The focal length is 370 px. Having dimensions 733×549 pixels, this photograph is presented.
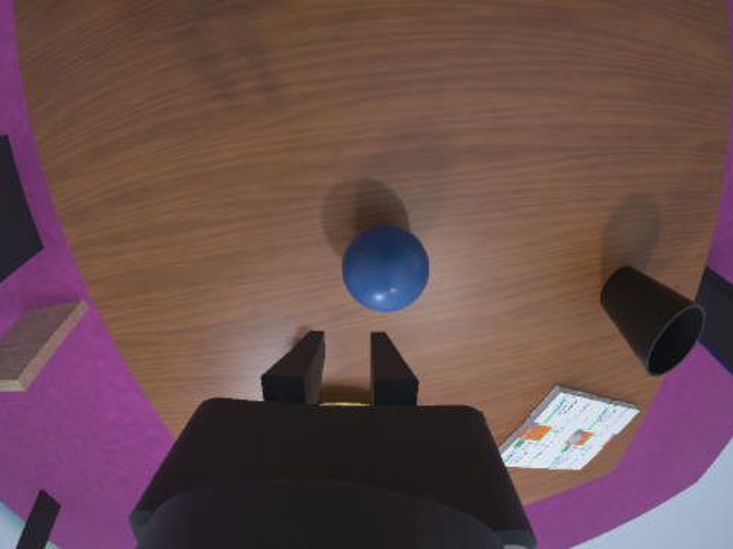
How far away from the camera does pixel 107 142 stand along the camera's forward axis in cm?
24.3

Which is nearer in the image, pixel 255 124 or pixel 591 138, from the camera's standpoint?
pixel 255 124

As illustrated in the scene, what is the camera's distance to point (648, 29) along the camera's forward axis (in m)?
0.228

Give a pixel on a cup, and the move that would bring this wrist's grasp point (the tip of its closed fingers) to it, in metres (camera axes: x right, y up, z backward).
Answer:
(649,316), offset (0.273, -0.006, -0.106)

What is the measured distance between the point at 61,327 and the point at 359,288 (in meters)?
1.342

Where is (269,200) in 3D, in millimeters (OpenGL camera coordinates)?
(-76, 58, -284)

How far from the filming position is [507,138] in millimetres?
276

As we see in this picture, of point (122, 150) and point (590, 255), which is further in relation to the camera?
point (590, 255)

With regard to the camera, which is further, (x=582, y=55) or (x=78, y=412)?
(x=78, y=412)

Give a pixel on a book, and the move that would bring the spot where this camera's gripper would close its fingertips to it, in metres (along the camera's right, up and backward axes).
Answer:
(561,426), offset (0.285, -0.182, -0.279)

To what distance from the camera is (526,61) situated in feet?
0.807

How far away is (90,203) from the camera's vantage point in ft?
0.865

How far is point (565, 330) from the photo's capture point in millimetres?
380

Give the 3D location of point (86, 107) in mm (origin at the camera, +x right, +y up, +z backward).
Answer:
(-230, 138, -225)

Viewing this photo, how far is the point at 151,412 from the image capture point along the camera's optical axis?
149.1 cm

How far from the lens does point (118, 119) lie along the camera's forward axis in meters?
0.236

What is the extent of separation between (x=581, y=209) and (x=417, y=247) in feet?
0.588

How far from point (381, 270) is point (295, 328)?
0.428ft

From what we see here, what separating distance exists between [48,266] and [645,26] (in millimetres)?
1763

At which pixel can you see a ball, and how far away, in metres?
[385,267], 0.250 metres
